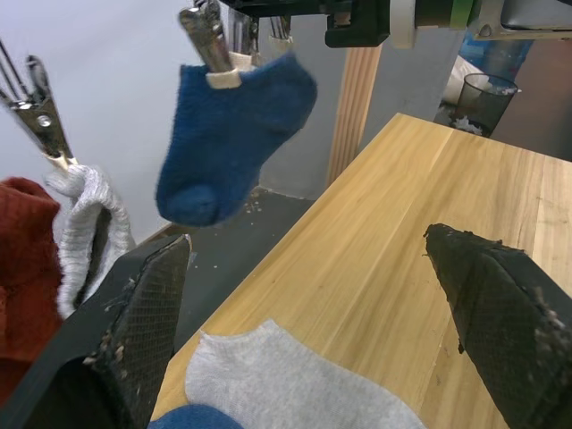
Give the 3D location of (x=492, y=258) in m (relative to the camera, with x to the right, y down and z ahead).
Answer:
(0.045, 0.009, 0.075)

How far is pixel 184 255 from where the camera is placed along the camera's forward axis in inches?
3.92

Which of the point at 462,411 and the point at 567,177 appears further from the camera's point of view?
the point at 567,177

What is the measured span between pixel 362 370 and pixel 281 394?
0.069 m

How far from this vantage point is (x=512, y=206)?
0.444m

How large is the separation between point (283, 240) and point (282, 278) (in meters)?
0.051

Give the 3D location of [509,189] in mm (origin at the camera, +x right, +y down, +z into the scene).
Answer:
(307, -37, 472)

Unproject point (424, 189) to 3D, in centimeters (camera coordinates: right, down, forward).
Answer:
(18.7, -3.4, 46.5)

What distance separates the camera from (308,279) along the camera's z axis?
35.2cm

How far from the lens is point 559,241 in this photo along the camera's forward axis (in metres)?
0.397

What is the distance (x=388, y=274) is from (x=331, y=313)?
0.076m

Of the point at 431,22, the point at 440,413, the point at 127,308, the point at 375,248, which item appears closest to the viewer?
the point at 127,308

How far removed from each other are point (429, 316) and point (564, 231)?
9.00 inches

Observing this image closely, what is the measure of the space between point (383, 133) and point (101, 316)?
571 mm

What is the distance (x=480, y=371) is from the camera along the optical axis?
81mm

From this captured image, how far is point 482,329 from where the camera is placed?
0.078 meters

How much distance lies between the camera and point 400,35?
6.34 inches

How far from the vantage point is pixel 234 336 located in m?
0.303

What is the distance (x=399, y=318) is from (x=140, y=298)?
29.5cm

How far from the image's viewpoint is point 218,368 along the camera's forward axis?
28.0 centimetres

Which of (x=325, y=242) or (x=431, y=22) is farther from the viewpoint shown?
(x=325, y=242)

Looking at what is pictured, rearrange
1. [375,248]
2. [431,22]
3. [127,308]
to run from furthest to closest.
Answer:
[375,248]
[431,22]
[127,308]
